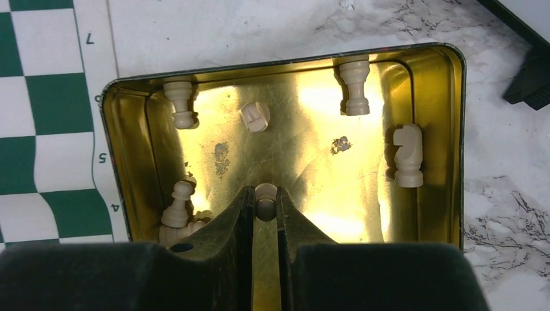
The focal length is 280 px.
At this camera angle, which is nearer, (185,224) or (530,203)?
(185,224)

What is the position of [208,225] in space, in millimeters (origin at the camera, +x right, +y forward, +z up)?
(-22, 93, -23)

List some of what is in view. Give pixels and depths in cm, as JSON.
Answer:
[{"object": "gold tin", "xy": [286, 61], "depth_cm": 12.7}]

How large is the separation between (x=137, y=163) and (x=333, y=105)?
0.395 ft

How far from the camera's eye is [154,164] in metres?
0.17

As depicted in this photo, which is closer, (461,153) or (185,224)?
(461,153)

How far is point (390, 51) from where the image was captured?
128 millimetres

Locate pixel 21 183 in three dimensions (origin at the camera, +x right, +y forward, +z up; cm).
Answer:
(-16.6, 18.1, -1.7)

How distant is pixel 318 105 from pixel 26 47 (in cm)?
18.3

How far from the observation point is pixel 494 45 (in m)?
0.18

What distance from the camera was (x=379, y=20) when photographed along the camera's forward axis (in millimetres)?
174

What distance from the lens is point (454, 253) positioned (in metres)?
0.03

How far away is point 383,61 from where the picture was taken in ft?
0.57

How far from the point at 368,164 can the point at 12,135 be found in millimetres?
230

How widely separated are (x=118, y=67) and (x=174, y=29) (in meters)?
0.04

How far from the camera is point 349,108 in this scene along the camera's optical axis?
169 mm

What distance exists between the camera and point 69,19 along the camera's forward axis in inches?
6.60

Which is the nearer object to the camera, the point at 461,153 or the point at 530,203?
the point at 461,153
